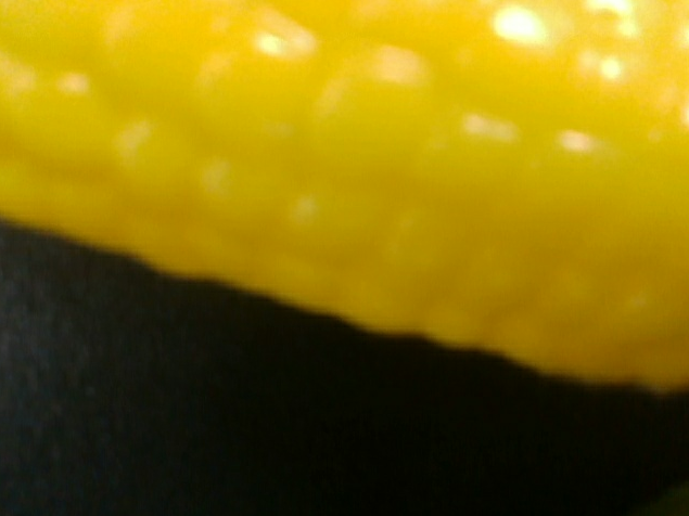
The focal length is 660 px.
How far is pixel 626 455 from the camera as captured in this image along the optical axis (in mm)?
54

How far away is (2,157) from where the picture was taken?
31 millimetres

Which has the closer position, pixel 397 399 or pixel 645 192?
pixel 645 192

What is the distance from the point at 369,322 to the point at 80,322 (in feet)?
0.095

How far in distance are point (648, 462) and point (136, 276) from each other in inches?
1.76

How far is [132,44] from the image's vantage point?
27 mm

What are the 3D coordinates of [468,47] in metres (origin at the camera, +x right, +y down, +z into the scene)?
(0.005, -0.009, 0.027)

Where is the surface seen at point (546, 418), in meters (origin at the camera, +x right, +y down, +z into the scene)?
(0.016, 0.013, 0.054)

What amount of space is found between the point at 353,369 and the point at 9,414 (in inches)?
1.12

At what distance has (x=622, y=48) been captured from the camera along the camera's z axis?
28mm

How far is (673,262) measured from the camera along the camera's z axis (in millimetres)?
32

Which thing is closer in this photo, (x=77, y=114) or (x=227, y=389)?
(x=77, y=114)

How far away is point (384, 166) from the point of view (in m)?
0.029

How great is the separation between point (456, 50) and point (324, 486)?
3.9 cm

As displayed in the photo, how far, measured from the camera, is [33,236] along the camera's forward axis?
0.055 m

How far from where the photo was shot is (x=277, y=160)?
1.15 inches

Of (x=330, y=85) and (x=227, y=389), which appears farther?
(x=227, y=389)

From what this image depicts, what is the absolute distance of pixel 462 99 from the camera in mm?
28

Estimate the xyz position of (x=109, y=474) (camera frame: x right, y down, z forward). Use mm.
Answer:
(-19, 18, 55)
